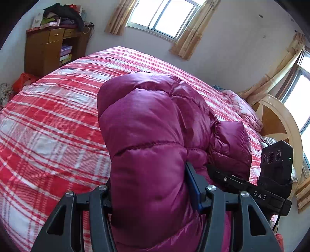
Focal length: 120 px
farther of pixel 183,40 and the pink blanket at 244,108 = Pixel 183,40.
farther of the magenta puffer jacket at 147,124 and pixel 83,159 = Pixel 83,159.
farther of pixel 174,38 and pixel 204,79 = Pixel 204,79.
